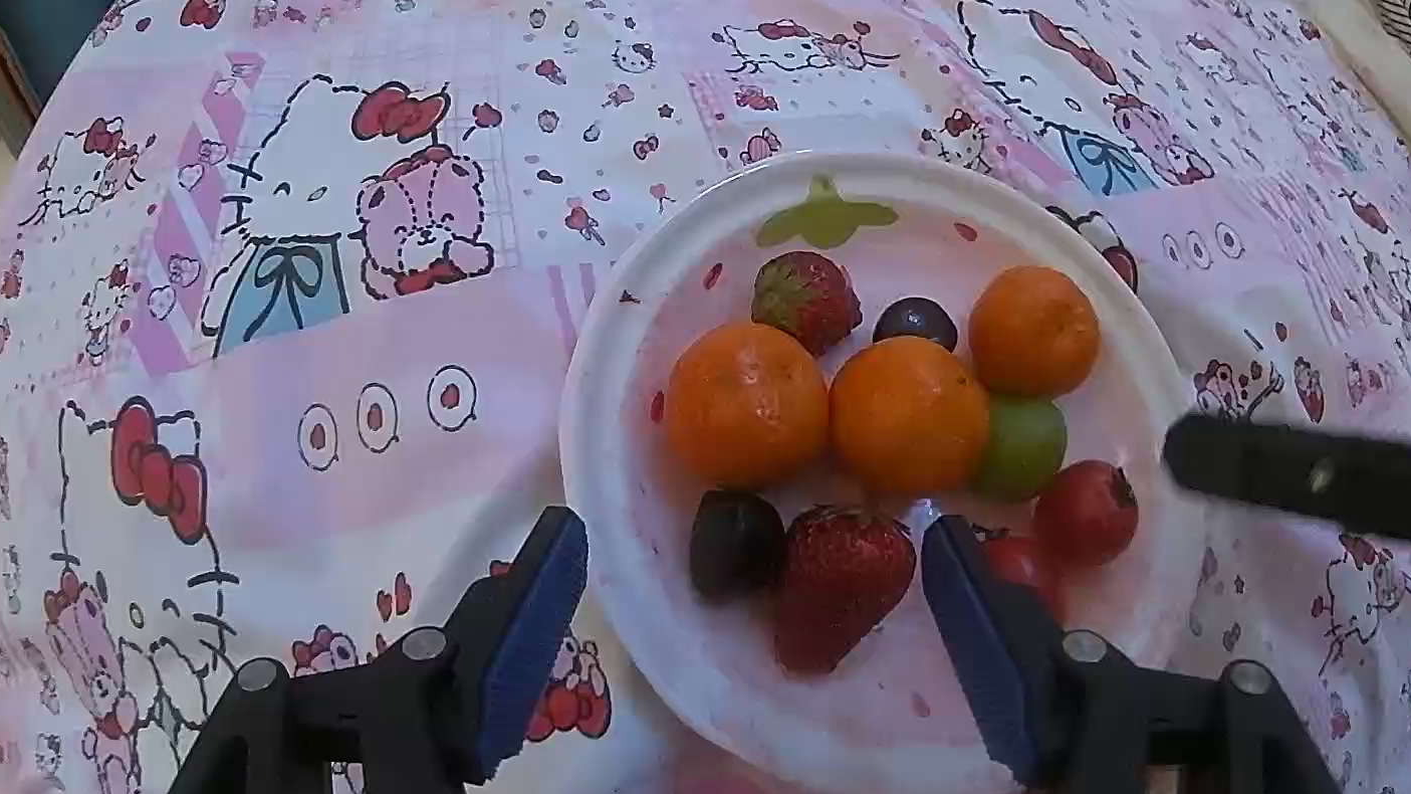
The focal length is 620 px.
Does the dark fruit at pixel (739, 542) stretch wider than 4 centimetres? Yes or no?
No.
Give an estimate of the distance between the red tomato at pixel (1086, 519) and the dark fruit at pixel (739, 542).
9.9 centimetres.
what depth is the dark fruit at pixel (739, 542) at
14.1 centimetres.
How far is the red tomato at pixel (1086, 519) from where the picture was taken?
15.4 centimetres.
